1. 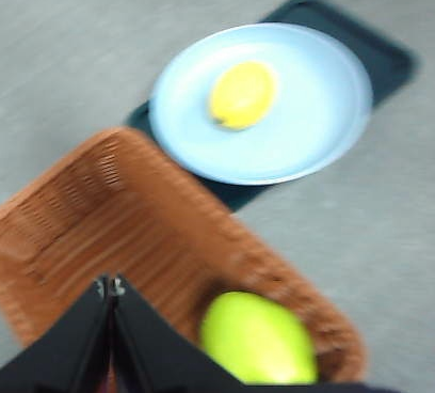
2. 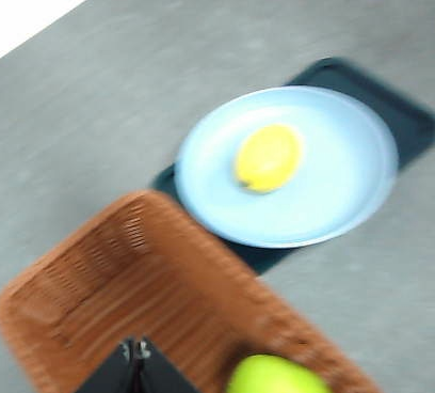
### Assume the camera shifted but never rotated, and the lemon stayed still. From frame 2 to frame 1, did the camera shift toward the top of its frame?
no

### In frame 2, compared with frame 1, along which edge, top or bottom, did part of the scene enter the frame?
top

